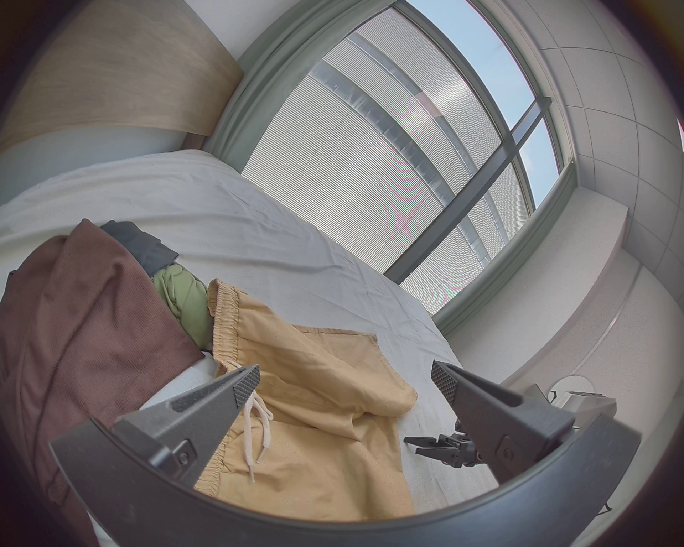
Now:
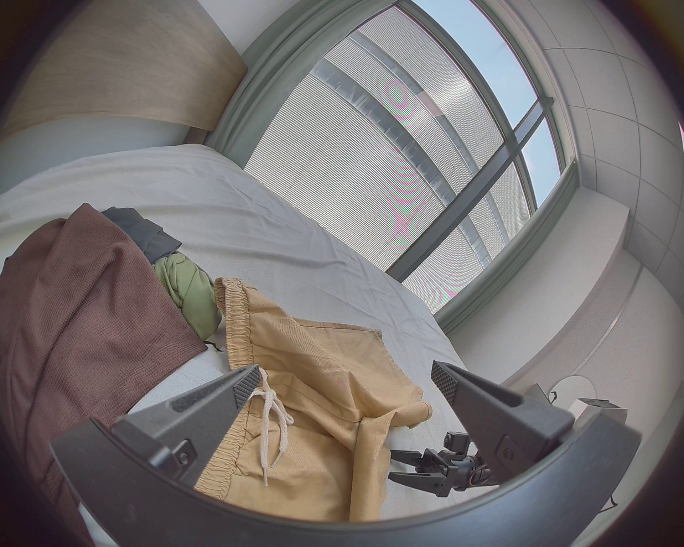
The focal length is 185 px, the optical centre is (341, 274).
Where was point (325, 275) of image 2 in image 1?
[322, 280]
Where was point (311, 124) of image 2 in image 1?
[308, 126]
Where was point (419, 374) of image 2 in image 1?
[414, 376]
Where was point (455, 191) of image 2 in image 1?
[454, 192]
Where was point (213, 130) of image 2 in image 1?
[210, 135]
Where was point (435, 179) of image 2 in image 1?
[434, 179]
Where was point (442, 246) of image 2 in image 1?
[441, 247]
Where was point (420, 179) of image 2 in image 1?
[419, 179]
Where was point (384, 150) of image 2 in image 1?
[382, 151]
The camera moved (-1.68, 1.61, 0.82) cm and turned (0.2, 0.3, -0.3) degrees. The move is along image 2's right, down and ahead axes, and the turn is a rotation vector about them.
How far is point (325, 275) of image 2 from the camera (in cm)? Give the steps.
Same point in image 1: (322, 280)
Lens distortion: small
With the camera's turn undone = (322, 280) rotated by (-0.2, -0.3, 0.3) degrees = (321, 281)
Shift in y = 281 - 275 = 6 px, too small to triangulate
Estimated depth ≈ 60.5 cm
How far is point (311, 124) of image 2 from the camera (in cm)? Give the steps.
Same point in image 1: (308, 126)
Lens distortion: too large to triangulate
Estimated depth ≈ 88.8 cm
